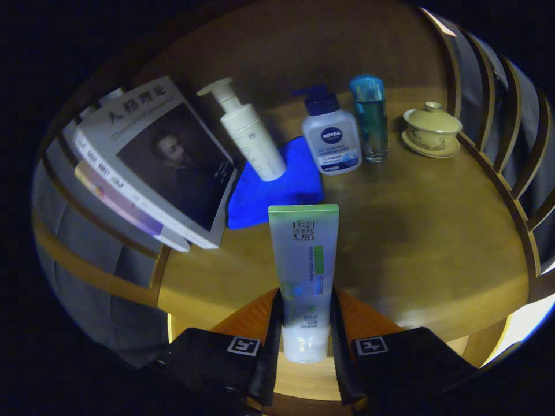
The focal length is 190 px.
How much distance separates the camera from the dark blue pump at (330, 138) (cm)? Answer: 19.1 cm.
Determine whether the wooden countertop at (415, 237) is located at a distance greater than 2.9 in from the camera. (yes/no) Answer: Yes.
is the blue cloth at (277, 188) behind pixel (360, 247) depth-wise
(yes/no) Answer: Yes.
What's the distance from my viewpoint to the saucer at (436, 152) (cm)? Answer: 18.0 cm.
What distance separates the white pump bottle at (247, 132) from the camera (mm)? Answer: 208 mm.
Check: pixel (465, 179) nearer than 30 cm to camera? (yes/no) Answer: Yes.
